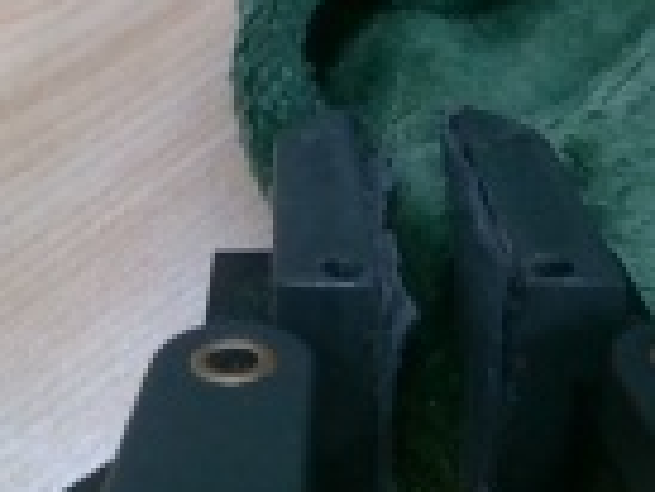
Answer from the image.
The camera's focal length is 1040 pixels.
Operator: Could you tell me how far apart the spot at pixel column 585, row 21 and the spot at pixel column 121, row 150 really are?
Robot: approximately 97 mm
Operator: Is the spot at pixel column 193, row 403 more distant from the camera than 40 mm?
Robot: yep
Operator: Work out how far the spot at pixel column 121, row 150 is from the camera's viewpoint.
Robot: approximately 185 mm
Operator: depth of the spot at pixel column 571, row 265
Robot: approximately 76 mm
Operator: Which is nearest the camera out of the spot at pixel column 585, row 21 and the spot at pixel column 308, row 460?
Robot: the spot at pixel column 308, row 460
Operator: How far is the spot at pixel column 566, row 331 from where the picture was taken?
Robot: approximately 76 mm
